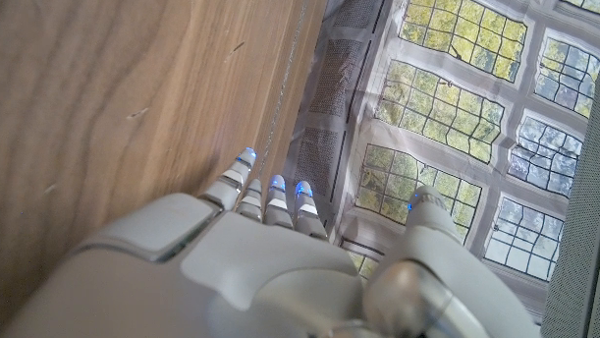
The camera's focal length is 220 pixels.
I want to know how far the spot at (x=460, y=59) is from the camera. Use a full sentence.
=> The spot at (x=460, y=59) appears at a camera distance of 58.6 centimeters.
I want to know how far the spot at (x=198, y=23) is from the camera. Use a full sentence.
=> The spot at (x=198, y=23) appears at a camera distance of 13.5 centimeters.
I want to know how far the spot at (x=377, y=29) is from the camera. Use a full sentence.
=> The spot at (x=377, y=29) appears at a camera distance of 60.4 centimeters.
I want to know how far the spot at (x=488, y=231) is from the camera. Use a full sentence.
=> The spot at (x=488, y=231) appears at a camera distance of 57.2 centimeters.
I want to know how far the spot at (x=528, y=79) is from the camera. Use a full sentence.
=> The spot at (x=528, y=79) appears at a camera distance of 59.6 centimeters.
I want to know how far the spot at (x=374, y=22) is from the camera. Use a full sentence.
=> The spot at (x=374, y=22) appears at a camera distance of 60.9 centimeters.
